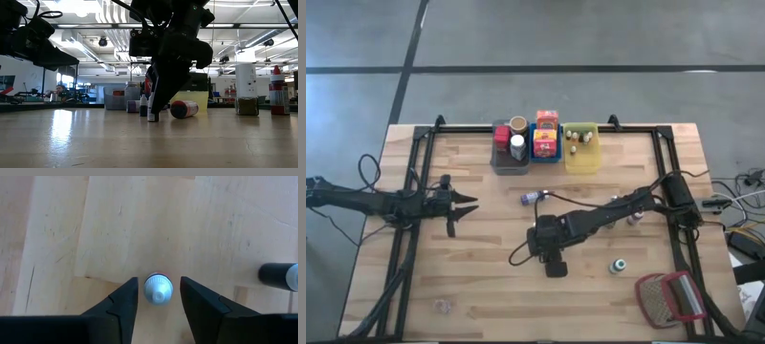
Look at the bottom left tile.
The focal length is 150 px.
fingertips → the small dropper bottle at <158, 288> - 1.3 cm.
